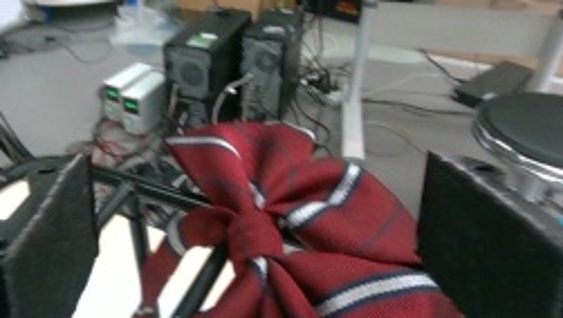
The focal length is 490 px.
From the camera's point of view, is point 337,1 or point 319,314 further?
point 337,1

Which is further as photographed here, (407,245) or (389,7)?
(389,7)

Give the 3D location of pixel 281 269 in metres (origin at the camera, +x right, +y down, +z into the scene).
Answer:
(0.000, 0.030, 0.132)

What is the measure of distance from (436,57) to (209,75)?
4.288 ft

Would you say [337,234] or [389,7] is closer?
[337,234]

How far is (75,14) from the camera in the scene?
8.557ft

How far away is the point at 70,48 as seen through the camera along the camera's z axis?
2247mm

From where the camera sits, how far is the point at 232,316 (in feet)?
0.40

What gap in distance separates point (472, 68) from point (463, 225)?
2.38 metres

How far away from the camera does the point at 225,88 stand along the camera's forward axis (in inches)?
63.39

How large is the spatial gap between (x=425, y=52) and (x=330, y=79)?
0.65m

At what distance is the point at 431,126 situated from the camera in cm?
186.5

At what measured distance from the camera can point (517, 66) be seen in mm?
2238

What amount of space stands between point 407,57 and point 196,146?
2.33 m

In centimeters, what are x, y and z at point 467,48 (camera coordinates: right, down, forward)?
(60.3, -36.6, 172.1)

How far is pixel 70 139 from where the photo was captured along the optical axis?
5.363 ft

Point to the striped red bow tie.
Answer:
(303, 276)

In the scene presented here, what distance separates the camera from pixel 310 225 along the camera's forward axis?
149 millimetres
